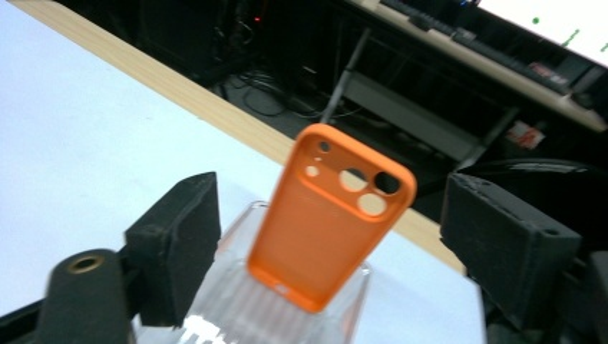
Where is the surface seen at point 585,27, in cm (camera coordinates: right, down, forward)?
(100.6, -51.1, 110.6)

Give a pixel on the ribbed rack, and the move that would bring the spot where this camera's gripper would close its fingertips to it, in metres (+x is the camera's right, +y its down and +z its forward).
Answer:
(287,316), offset (-0.022, 0.110, 0.136)

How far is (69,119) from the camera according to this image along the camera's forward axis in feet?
1.063

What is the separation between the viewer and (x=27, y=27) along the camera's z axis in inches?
16.53

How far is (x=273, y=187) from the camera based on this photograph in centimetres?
35.8

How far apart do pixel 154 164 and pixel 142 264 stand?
287mm

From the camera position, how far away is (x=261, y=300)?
0.251m

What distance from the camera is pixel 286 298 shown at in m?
0.258

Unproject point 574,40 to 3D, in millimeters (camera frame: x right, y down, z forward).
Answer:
(991, -477, 1133)

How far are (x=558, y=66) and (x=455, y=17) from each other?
1.639 feet

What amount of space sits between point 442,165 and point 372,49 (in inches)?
35.65

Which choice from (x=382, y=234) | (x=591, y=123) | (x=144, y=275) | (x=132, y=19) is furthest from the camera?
(x=132, y=19)

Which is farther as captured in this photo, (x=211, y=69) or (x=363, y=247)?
(x=211, y=69)

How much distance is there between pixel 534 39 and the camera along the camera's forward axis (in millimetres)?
1200

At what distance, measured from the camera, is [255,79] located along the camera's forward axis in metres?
1.938

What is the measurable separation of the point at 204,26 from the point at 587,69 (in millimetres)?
1674

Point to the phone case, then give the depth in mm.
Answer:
(330,215), 207 mm

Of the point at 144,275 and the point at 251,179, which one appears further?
the point at 251,179

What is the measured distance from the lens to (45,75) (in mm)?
361
